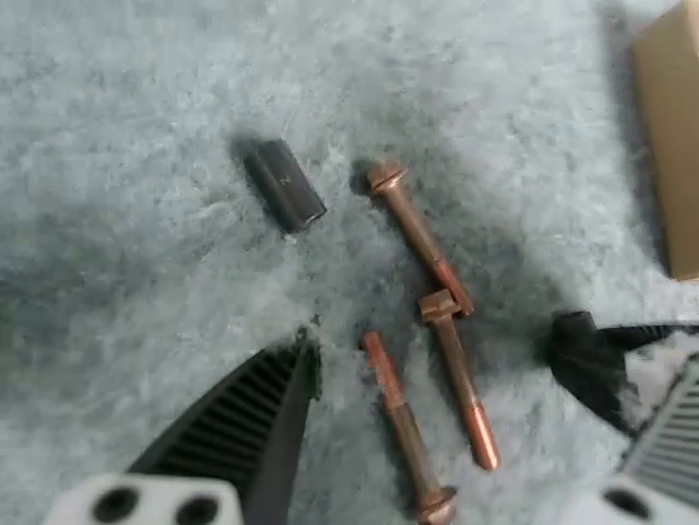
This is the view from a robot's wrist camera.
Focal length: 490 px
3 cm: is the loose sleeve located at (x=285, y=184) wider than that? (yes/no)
No.
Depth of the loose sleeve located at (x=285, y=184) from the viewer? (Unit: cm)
18.3
